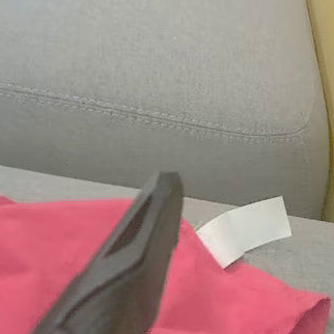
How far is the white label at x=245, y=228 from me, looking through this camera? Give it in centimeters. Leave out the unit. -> 31.1
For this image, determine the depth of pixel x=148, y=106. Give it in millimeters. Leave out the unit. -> 454
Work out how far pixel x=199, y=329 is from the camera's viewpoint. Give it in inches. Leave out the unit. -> 9.1
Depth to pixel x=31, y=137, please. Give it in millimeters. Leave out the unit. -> 457
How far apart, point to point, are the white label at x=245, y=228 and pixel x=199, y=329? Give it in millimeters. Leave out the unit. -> 92
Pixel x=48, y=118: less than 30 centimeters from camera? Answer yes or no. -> No
